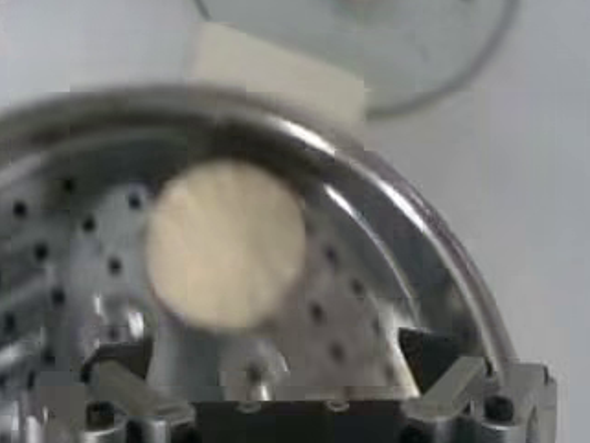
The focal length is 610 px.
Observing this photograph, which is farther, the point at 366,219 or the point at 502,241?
the point at 502,241

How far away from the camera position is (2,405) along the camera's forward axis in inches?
10.76

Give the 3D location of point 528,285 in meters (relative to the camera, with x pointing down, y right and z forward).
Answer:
(0.052, 0.187, 0.504)

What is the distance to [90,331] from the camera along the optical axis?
0.935 ft

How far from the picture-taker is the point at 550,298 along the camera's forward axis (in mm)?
508

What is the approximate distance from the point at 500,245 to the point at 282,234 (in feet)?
0.931

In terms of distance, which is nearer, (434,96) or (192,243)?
(192,243)

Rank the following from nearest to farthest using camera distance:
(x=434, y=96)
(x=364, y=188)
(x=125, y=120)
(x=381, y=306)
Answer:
(x=125, y=120) < (x=364, y=188) < (x=381, y=306) < (x=434, y=96)

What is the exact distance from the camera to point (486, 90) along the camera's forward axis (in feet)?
1.643

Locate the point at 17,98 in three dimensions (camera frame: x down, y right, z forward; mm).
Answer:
(-89, -200, 420)

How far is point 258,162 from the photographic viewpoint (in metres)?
0.274

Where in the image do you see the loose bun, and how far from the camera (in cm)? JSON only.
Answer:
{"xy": [223, 245], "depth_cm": 26.4}

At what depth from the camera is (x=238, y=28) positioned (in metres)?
0.453

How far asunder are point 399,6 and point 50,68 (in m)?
0.274

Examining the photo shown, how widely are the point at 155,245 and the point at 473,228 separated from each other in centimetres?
30.5

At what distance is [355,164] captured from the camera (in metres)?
0.274

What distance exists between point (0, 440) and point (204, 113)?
179mm

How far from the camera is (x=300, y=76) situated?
0.265 meters
